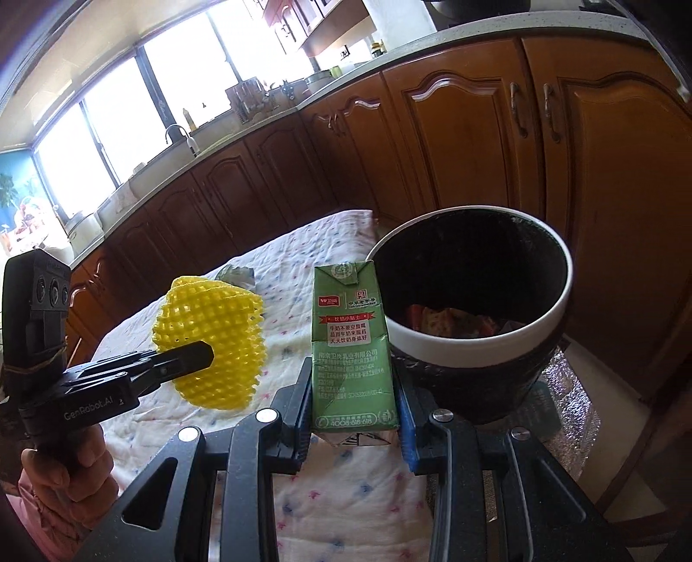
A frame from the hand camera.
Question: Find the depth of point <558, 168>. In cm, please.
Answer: In this image, the depth of point <558, 168> is roughly 33.7cm.

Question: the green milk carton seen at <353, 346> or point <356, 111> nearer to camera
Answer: Looking at the green milk carton seen at <353, 346> and point <356, 111>, the camera sits closer to the green milk carton seen at <353, 346>.

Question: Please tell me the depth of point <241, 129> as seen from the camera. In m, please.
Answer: Point <241, 129> is at a depth of 1.424m.

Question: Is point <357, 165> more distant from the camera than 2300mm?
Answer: No

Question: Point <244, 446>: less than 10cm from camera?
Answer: Yes

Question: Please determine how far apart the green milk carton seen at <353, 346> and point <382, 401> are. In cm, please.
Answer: The Euclidean distance from the green milk carton seen at <353, 346> to point <382, 401> measures 2.6cm.

